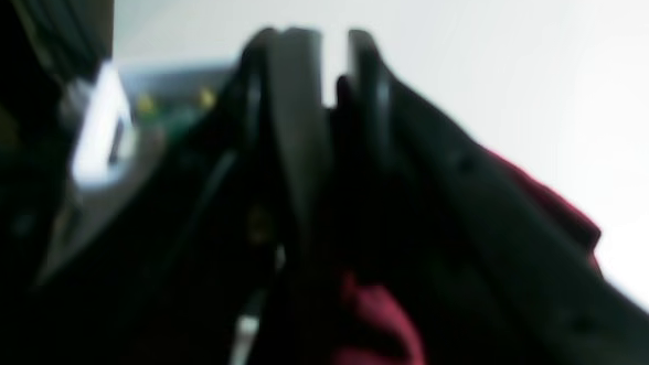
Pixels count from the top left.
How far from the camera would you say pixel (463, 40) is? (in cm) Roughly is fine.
Approximately 31 centimeters.
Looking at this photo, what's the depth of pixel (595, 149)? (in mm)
Roughly 272 millimeters.
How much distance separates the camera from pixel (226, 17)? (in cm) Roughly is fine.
Looks like 32 centimeters.
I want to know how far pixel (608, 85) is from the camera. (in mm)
291 millimeters.
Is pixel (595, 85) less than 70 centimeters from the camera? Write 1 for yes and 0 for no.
1
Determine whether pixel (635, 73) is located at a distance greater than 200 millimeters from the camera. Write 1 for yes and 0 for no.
1
